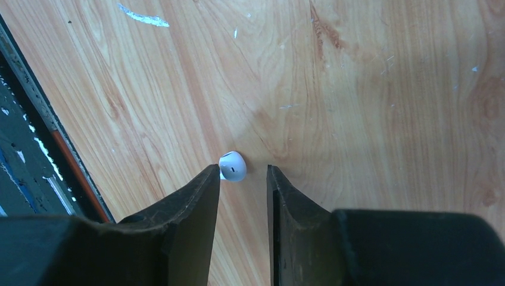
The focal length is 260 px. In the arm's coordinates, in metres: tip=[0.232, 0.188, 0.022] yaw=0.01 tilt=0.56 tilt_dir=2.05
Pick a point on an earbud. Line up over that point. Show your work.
Earbud: pixel (232, 163)
Where the gripper would land: (243, 167)
Gap right in the picture ≈ -0.006 m
Gap up in the picture ≈ 0.002 m
Picture right, in the arm's axes = (cos(yaw), sin(yaw)) = (cos(0.01), sin(0.01)) = (1.000, 0.010)
Picture up, in the arm's axes = (-sin(yaw), cos(yaw)) = (-0.010, 1.000)
Move = gap right * picture right + gap up * picture up = -0.006 * (1.000, 0.010) + 0.002 * (-0.010, 1.000) = (-0.006, 0.002) m
Goal = tip + move = (0.232, 0.188) + (-0.006, 0.002) = (0.226, 0.190) m
Distance to move = sqrt((-0.006)^2 + 0.002^2) = 0.006 m
Lined up already (within 0.02 m)? 0.006 < 0.02, so yes
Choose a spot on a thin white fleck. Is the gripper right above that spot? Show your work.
Thin white fleck: pixel (153, 20)
Where the gripper would land: (243, 167)
Gap right in the picture ≈ -0.052 m
Gap up in the picture ≈ 0.083 m
Picture right, in the arm's axes = (cos(yaw), sin(yaw)) = (cos(0.01), sin(0.01)) = (1.000, 0.010)
Picture up, in the arm's axes = (-sin(yaw), cos(yaw)) = (-0.010, 1.000)
Move = gap right * picture right + gap up * picture up = -0.052 * (1.000, 0.010) + 0.083 * (-0.010, 1.000) = (-0.053, 0.082) m
Goal = tip + move = (0.232, 0.188) + (-0.053, 0.082) = (0.179, 0.270) m
Distance to move = sqrt((-0.053)^2 + 0.082^2) = 0.098 m
Lined up (within 0.02 m)? 0.098 >= 0.02, so no
